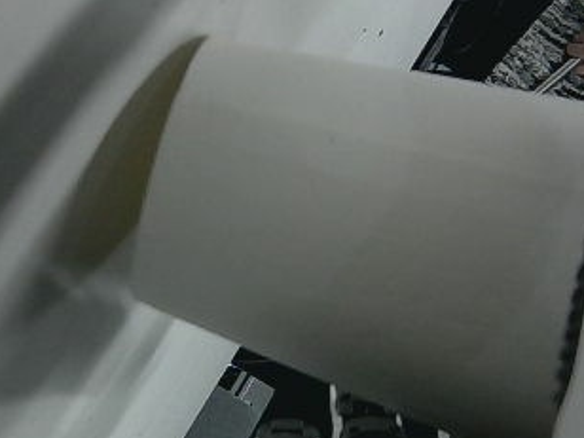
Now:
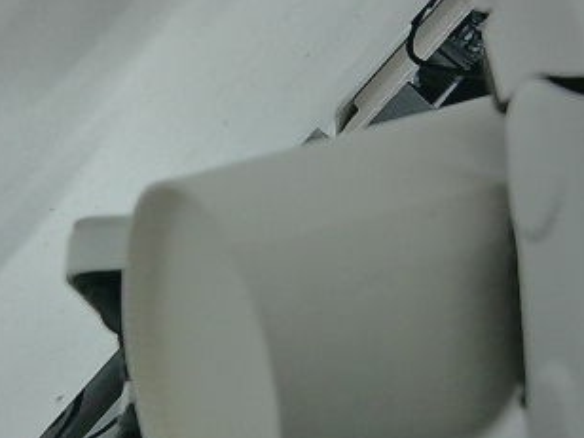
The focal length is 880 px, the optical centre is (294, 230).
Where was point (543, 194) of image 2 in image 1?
moved
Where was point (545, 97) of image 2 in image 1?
moved
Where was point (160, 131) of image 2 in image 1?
out of view
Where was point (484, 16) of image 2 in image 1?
on the gripper
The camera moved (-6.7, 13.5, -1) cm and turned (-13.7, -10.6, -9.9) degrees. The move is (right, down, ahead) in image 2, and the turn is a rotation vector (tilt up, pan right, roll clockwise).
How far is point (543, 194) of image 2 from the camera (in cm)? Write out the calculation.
Same point in image 1: it moved, so can't triangulate
Depth ≈ 9.3 cm
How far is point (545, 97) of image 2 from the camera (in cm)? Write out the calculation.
Same point in image 1: it moved, so can't triangulate
Depth ≈ 9.4 cm
